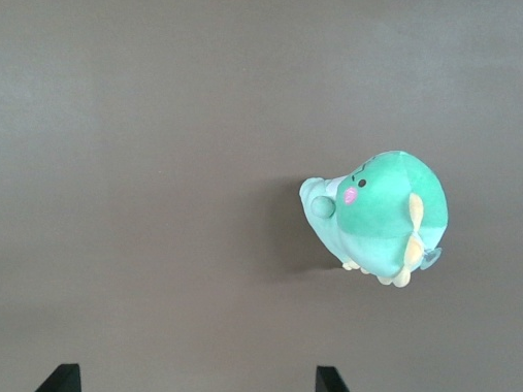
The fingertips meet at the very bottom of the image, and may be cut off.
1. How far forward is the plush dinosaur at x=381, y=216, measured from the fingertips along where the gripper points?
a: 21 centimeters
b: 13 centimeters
a
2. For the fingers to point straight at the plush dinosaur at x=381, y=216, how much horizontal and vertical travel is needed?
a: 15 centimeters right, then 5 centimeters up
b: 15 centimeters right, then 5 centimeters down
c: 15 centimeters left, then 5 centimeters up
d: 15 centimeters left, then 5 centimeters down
a
